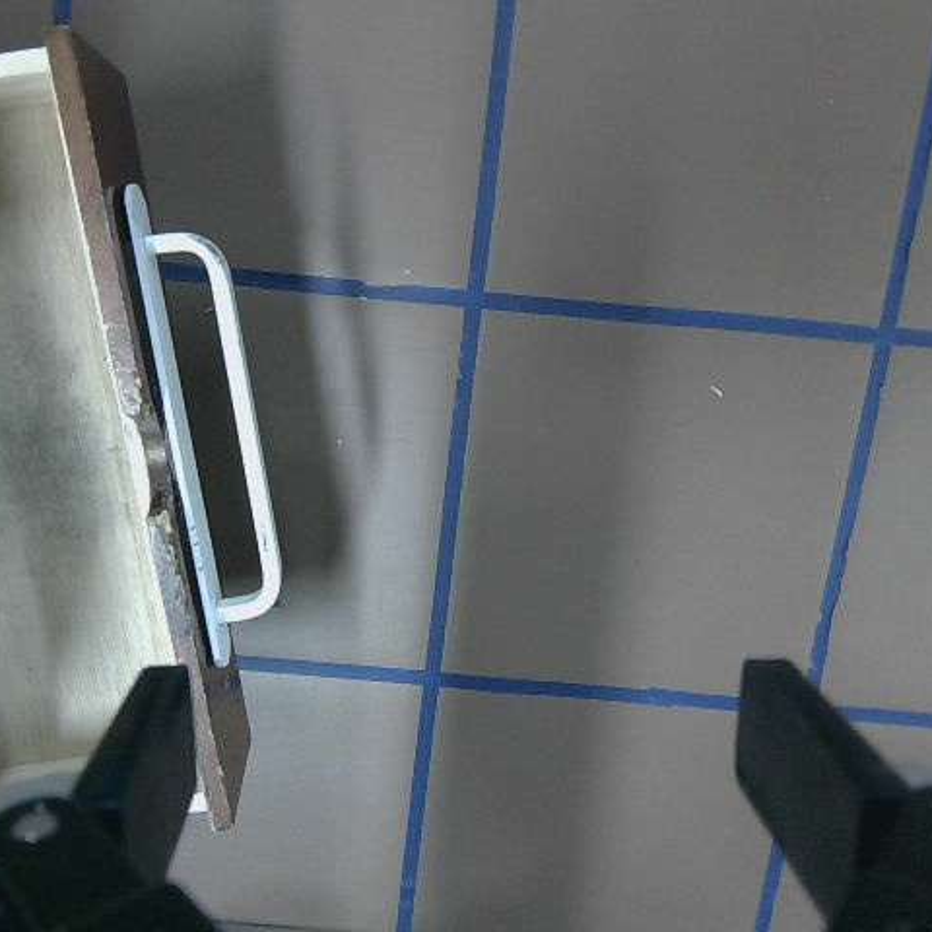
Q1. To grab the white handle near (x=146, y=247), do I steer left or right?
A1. Left

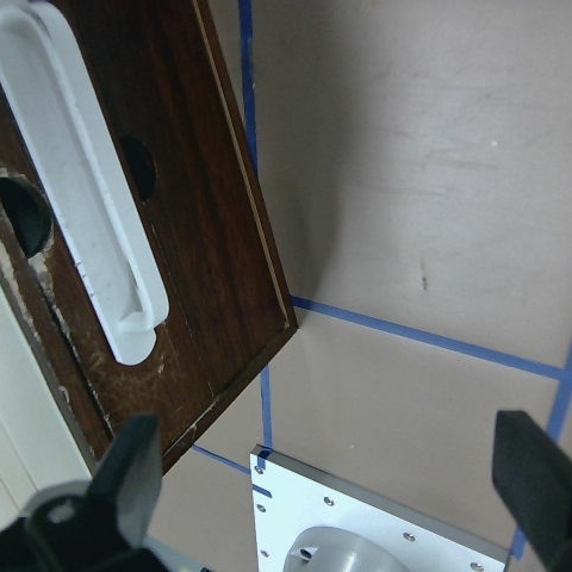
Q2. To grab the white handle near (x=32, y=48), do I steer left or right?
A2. Left

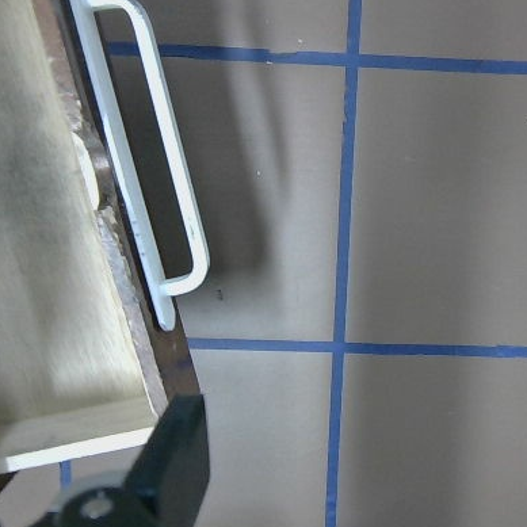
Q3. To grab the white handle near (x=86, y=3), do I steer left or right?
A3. Left

